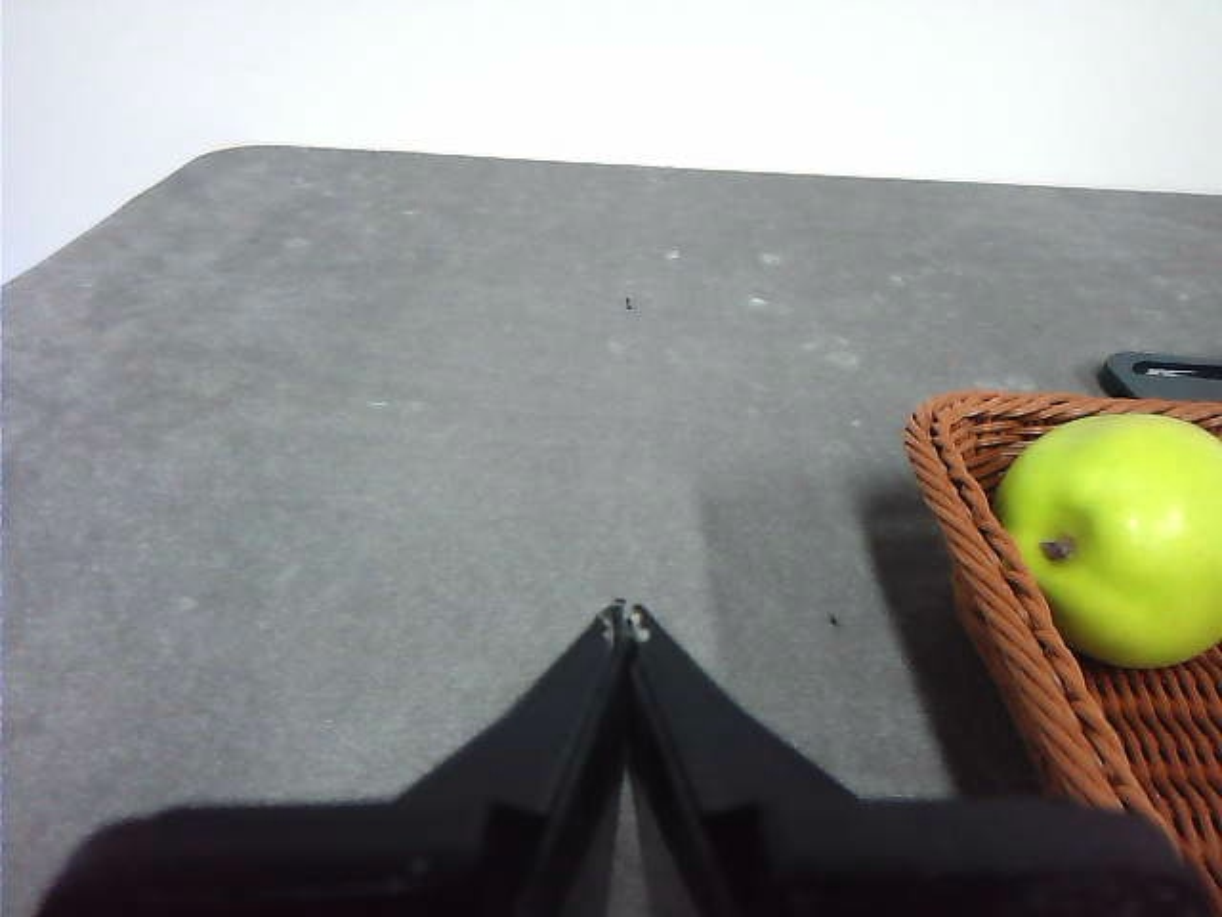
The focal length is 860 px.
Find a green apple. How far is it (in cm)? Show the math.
Position in the image: (1110, 505)
Edges: (1108, 415), (1108, 661)
Span in pixels = 661 - 415 = 246 px
Real span: about 7.0 cm
Distance from the camera = focal length * real span / span in pixels = 860 * 7.0 / 246 = 24.5 cm
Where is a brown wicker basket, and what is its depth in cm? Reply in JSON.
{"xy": [1165, 768], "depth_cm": 23.4}
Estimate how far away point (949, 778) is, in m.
0.24
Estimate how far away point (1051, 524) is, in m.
0.24
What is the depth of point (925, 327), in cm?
49.3
